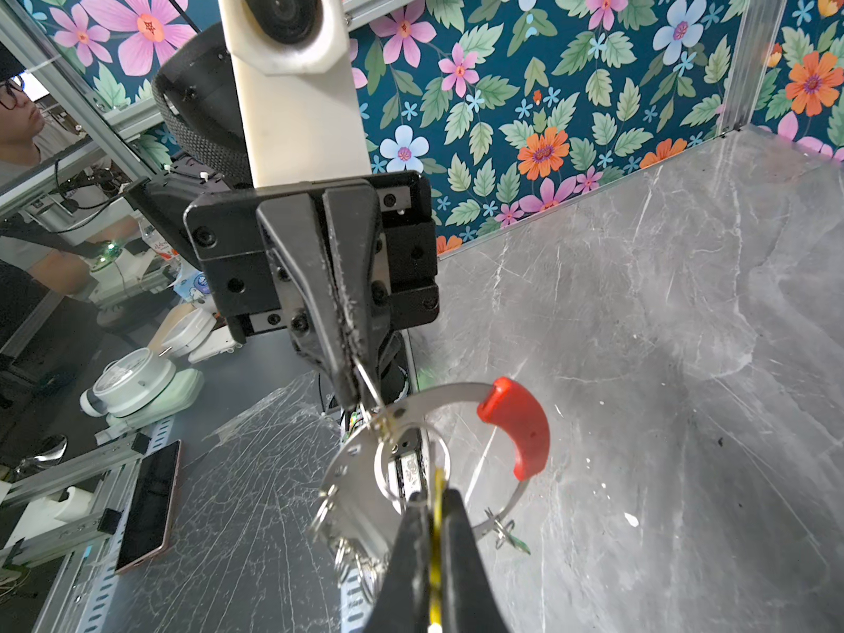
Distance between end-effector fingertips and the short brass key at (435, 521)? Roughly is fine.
Roughly 2 cm
